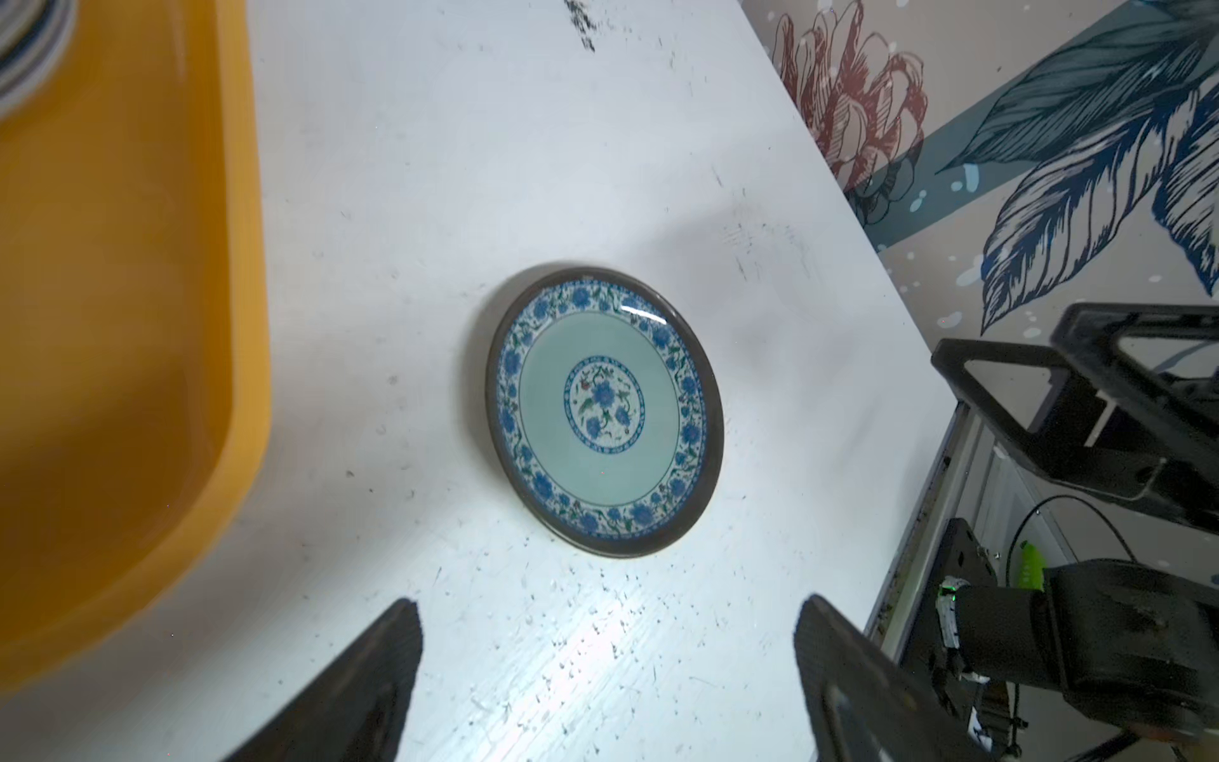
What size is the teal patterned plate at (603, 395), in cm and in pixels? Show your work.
True size ≈ 15.0 cm
Opposite edges: (576, 268), (633, 555)
Apparent size = √((633 − 576)² + (555 − 268)²) = 293 px
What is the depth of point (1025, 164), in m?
0.439
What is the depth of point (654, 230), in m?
0.317
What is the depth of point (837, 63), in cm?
51.7
